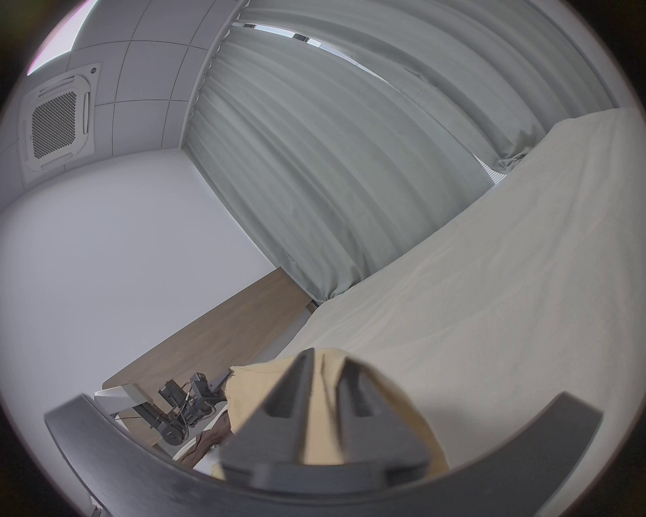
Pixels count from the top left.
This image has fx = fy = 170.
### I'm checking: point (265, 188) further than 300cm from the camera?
Nope

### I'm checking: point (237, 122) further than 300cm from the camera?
Nope

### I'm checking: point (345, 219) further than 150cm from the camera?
Nope

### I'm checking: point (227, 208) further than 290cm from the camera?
Nope

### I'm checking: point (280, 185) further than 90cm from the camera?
Yep

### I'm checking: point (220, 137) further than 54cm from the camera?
Yep

